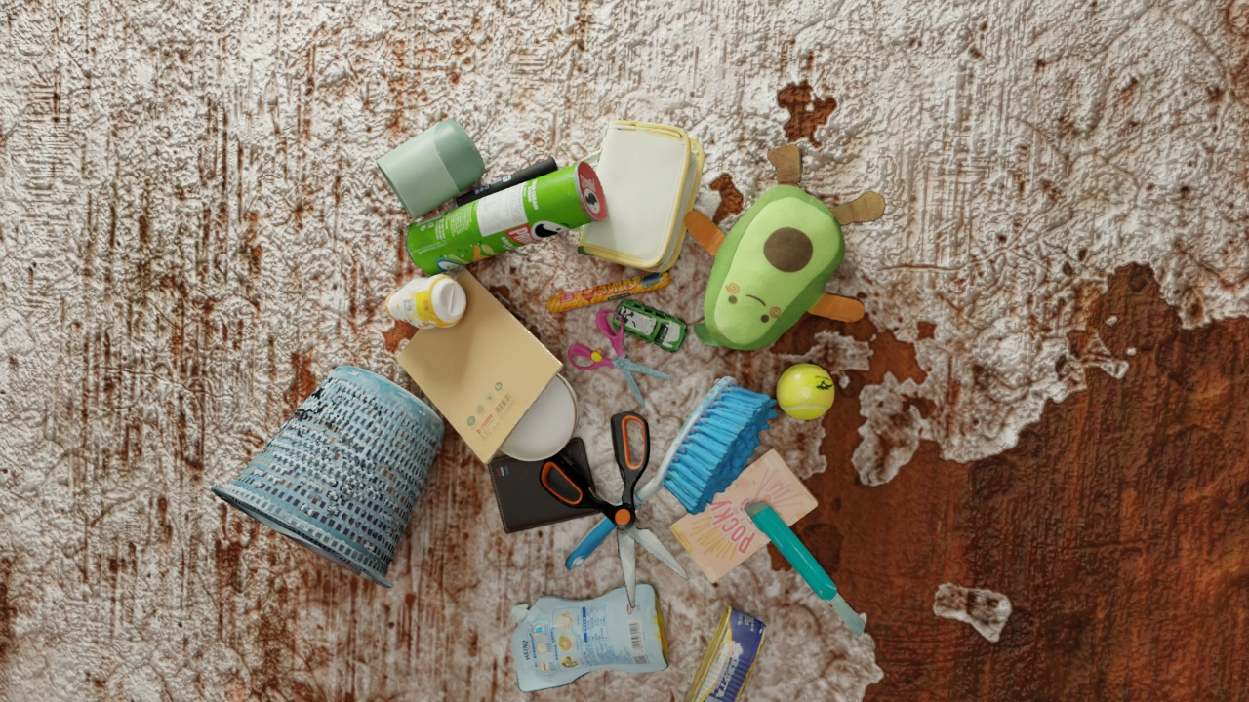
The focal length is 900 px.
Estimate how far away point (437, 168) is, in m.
1.030
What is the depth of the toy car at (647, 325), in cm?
105.7
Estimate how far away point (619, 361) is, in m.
1.048
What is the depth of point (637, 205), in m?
1.021
